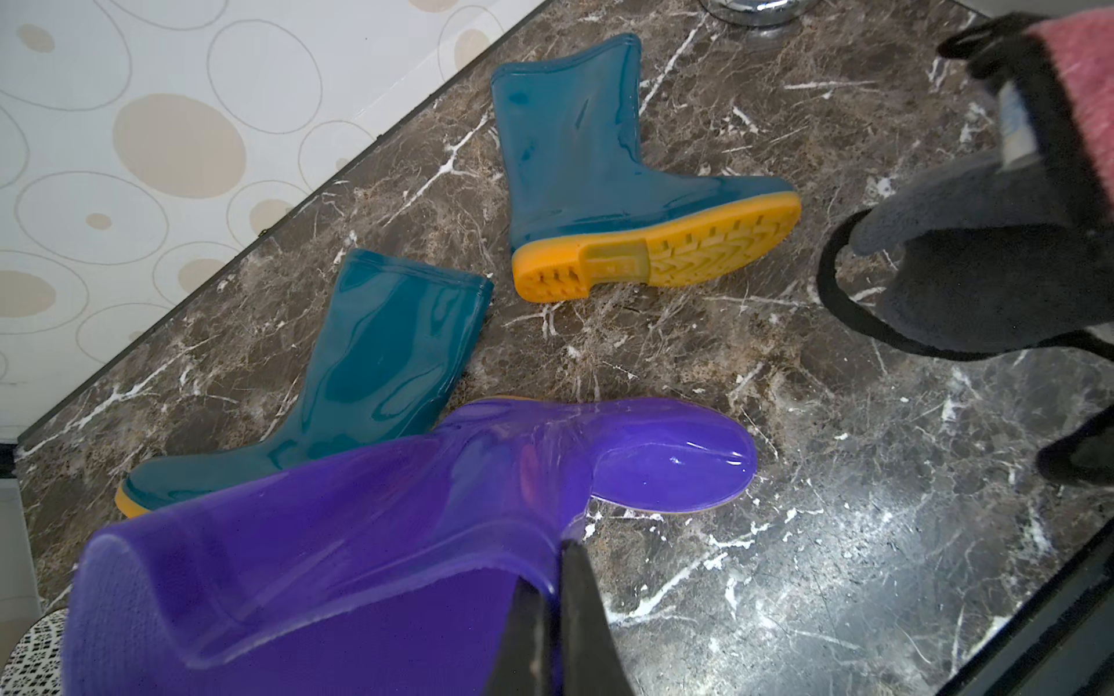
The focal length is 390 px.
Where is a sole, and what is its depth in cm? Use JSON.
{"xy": [682, 252], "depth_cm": 31.8}
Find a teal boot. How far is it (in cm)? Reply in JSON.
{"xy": [404, 320], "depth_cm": 38.2}
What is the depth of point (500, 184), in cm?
44.6
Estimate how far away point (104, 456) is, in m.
0.44
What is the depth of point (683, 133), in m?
0.42
